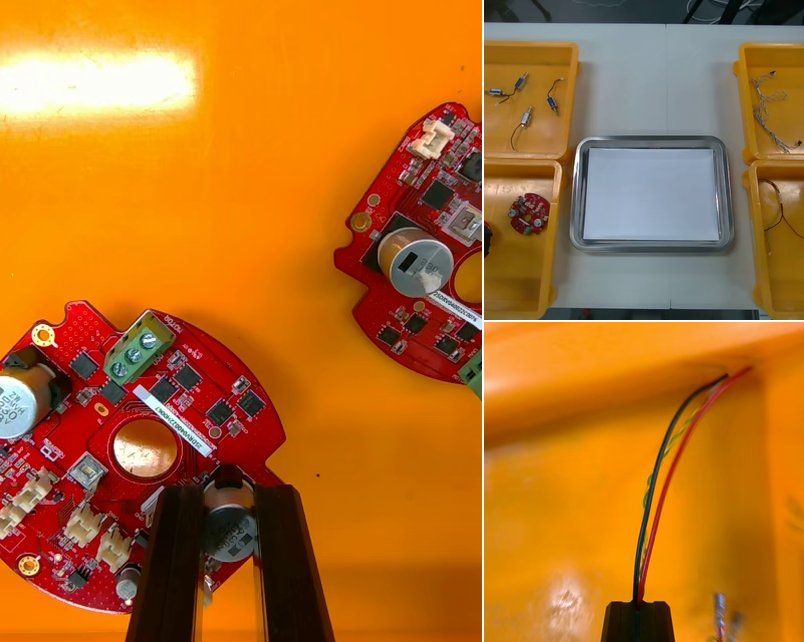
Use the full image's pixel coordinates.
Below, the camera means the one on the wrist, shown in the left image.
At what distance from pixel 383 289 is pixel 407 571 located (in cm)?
12.8

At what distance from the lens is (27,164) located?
4.38 inches

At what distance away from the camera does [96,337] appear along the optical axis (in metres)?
0.103

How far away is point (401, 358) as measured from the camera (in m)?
0.130

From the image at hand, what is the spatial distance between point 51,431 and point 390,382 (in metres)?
0.107

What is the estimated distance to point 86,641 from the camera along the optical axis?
0.567 ft

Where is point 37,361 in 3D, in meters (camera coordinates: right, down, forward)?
(-0.050, 0.013, 0.100)

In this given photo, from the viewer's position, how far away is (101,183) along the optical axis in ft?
0.372

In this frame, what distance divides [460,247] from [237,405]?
3.08 inches

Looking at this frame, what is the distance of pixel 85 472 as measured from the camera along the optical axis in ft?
0.356

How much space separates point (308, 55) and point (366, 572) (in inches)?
7.56

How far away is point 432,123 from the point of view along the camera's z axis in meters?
0.096

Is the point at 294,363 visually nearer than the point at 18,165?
No

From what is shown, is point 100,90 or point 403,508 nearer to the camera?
point 100,90

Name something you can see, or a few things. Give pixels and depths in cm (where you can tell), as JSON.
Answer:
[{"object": "red board", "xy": [202, 401], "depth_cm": 10.7}, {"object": "white label", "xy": [173, 420], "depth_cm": 10.7}, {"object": "green block", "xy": [133, 354], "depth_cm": 9.8}, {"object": "grey can", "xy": [229, 529]}]

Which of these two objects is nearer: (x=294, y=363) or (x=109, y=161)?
(x=109, y=161)

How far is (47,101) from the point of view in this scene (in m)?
0.106

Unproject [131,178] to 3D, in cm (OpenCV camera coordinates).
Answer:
(-2.9, -3.8, 11.3)
